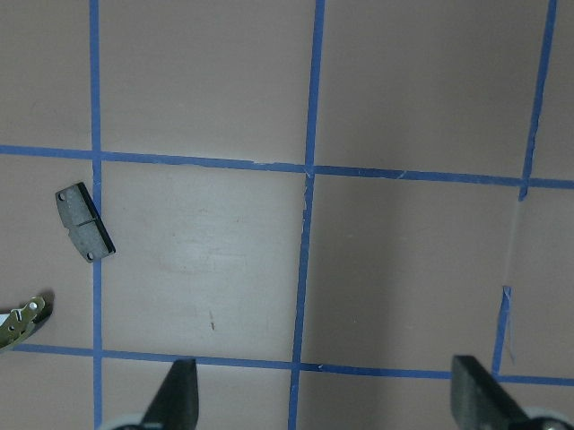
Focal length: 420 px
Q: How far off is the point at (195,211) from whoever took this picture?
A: Approximately 47.7cm
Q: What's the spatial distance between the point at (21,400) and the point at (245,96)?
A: Approximately 46.7cm
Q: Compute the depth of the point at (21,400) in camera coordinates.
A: Approximately 51.8cm
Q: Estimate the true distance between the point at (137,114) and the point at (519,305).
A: Approximately 49.2cm
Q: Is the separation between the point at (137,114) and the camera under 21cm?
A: No
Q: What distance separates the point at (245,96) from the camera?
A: Approximately 45.6cm
